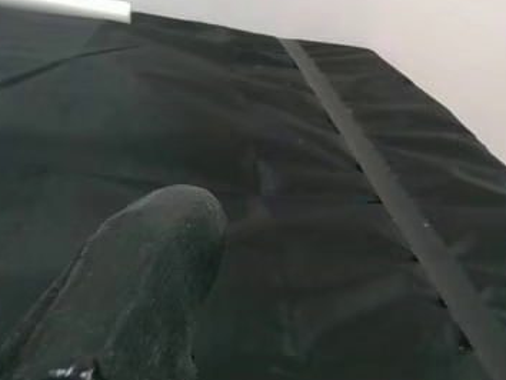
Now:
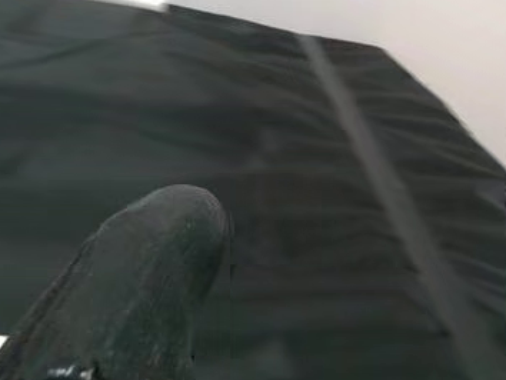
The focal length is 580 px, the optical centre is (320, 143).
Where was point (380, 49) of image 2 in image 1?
[372, 51]
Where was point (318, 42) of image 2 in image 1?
[302, 47]
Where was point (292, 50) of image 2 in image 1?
[277, 59]
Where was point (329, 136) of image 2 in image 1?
[335, 166]
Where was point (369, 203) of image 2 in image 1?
[399, 256]
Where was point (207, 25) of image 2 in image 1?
[181, 34]
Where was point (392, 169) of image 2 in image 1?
[413, 204]
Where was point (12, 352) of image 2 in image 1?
on the gripper
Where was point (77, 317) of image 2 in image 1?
on the gripper
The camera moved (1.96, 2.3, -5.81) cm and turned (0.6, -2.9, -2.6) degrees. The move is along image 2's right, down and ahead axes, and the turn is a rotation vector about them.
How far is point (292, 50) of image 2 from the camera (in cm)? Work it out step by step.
In image 1: (277, 59)
Lens distortion: small
With the camera's turn undone = (277, 59) rotated by (-0.6, 2.9, 2.6) degrees = (310, 64)
Parallax in x = 310 − 292 = 18 px
Pixels from centre = 310 − 320 = -10 px
Depth = (focal length × move right − pixels from centre × move ahead) ÷ parallax = (580 × 1.96 − (-10) × (-5.81)) ÷ 18 = (1136.8 − 58.1) ÷ 18 = 1078.7 ÷ 18 = 59.9 cm
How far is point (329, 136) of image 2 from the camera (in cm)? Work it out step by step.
In image 1: (335, 166)
Lens distortion: small
With the camera's turn undone = (335, 166) rotated by (-0.6, 2.9, 2.6) degrees = (363, 173)
Parallax in y = 173 − 136 = 37 px
Pixels from centre = 173 − 143 = 30 px
Depth = (focal length × move down − pixels from centre × move ahead) ÷ parallax = (580 × 2.3 − 30 × (-5.81)) ÷ 37 = (1334 − (-174.3)) ÷ 37 = 1508.3 ÷ 37 = 40.8 cm
